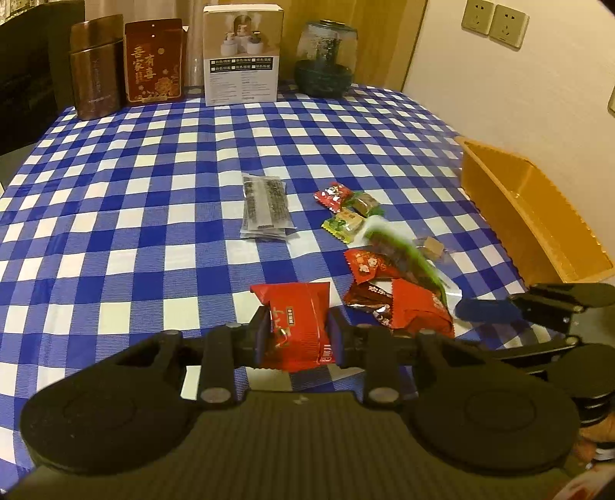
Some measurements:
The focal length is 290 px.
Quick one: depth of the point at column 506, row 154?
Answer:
0.366 m.
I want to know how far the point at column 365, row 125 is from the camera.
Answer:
0.473 m.
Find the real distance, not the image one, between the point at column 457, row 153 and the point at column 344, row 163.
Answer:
0.267 m.
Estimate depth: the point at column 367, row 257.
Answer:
0.236 m.
